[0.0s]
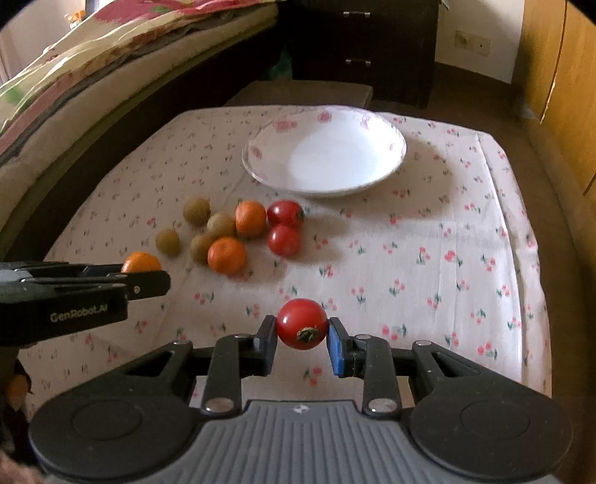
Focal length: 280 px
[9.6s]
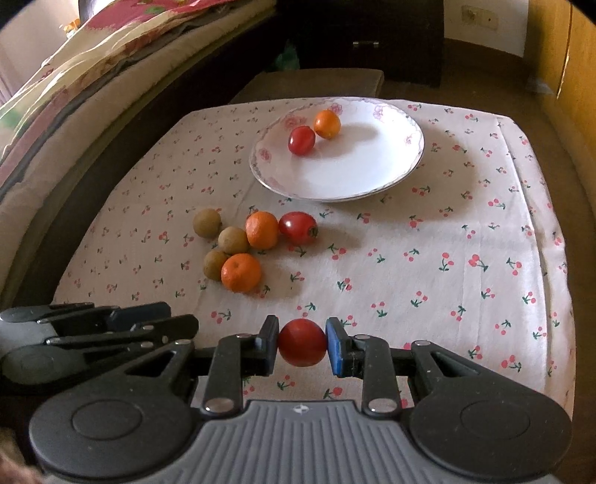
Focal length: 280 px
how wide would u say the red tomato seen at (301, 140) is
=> Somewhere near 0.030 metres.
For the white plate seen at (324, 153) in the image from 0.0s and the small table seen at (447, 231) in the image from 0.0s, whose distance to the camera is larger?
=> The white plate is more distant.
